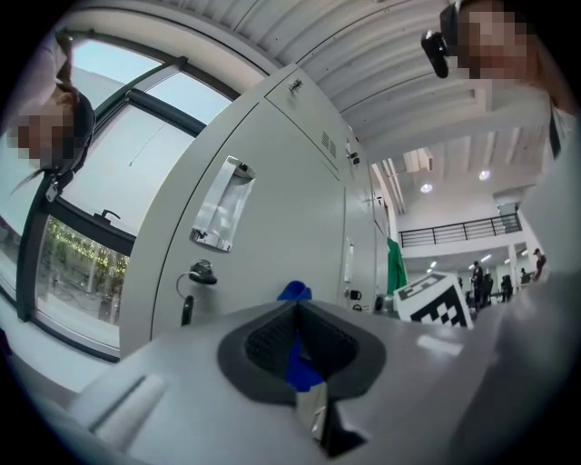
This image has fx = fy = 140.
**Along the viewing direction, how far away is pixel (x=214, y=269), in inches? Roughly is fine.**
5 inches

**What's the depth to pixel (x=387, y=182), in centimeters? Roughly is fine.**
466 centimeters

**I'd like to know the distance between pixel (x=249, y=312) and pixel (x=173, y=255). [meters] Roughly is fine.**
0.08 meters

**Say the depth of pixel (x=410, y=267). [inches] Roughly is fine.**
201 inches

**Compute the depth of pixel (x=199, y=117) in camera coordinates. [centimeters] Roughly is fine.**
73 centimeters

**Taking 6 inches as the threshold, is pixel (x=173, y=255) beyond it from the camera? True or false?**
False

